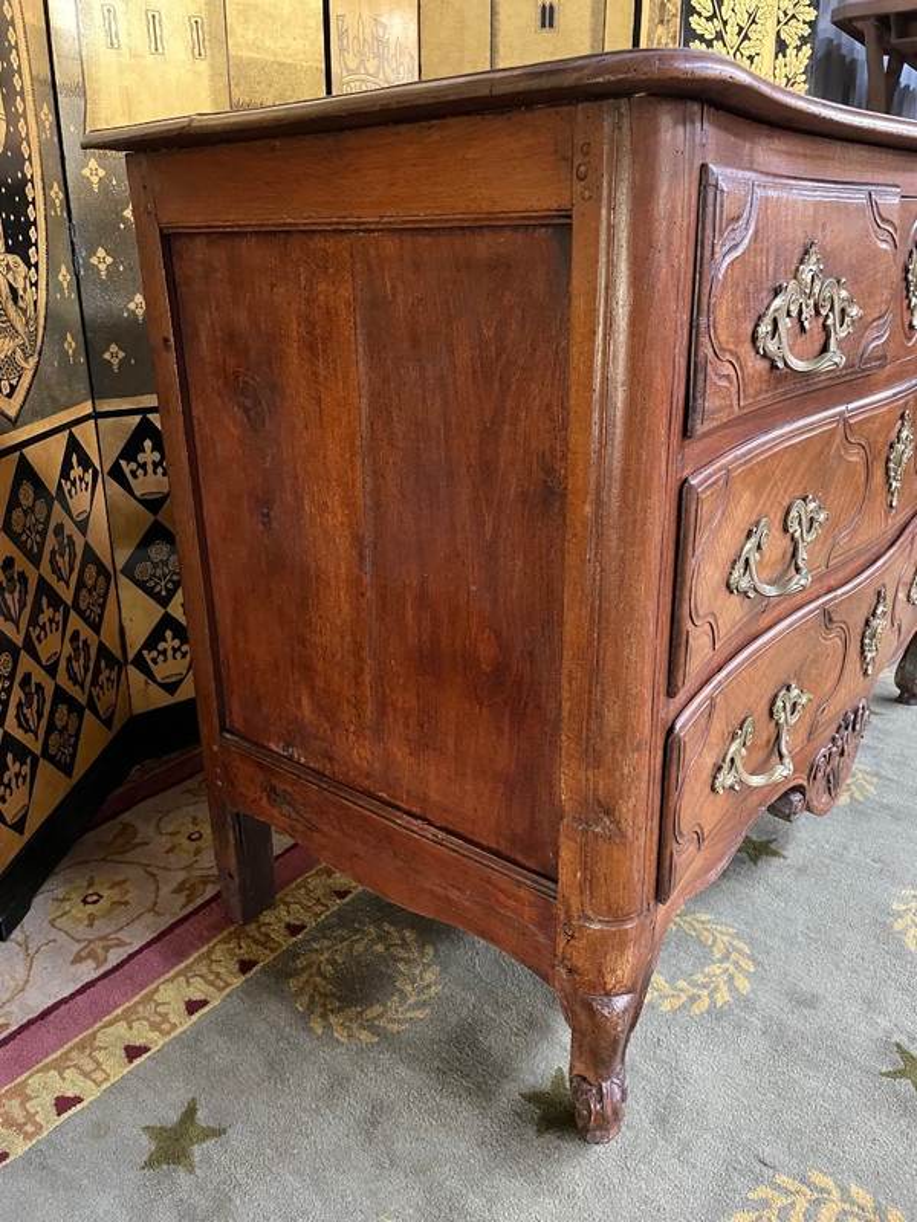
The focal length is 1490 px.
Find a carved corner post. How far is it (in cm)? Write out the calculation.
Position in the image: (618, 581)
Edges: (595, 1138), (633, 107)
Size in pixels = sqrt((633 - 595)^2 + (1138 - 107)^2) = 1032 px
True size ≈ 77.3 cm
Depth = focal length * true size / size in pixels = 1490 * 77.3 / 1032 = 111.6 cm
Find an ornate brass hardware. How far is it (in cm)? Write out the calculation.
Position in the image: (806, 309)
Edges: (786, 367), (816, 243)
Size in pixels = sqrt((816 - 786)^2 + (367 - 243)^2) = 128 px
True size ≈ 10.3 cm
Depth = focal length * true size / size in pixels = 1490 * 10.3 / 128 = 119.9 cm
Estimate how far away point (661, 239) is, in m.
1.025
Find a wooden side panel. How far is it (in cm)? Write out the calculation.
Position in the image: (387, 510)
Edges: (341, 235), (442, 827)
Size in pixels = sqrt((442 - 341)^2 + (827 - 235)^2) = 601 px
True size ≈ 50.3 cm
Depth = focal length * true size / size in pixels = 1490 * 50.3 / 601 = 124.7 cm
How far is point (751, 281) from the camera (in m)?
1.122
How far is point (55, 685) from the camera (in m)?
1.669
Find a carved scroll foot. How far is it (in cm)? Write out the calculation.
Position in the image: (599, 1060)
Edges: (595, 1144), (604, 998)
Size in pixels = sqrt((604 - 595)^2 + (1144 - 998)^2) = 146 px
True size ≈ 12.6 cm
Depth = focal length * true size / size in pixels = 1490 * 12.6 / 146 = 128.6 cm
